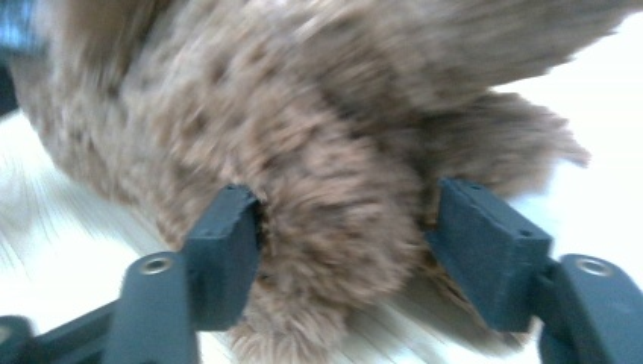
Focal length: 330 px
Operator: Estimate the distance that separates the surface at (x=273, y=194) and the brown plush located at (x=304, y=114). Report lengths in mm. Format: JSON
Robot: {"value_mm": 23}
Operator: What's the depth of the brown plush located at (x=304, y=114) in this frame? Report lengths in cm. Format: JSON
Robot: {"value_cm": 8.7}
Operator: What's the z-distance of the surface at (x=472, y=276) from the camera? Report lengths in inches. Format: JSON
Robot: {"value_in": 3.3}
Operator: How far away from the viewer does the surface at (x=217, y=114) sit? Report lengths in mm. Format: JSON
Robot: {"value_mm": 97}
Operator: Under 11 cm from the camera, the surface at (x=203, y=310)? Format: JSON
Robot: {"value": true}
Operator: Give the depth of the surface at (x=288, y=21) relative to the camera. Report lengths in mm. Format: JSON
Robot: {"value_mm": 87}
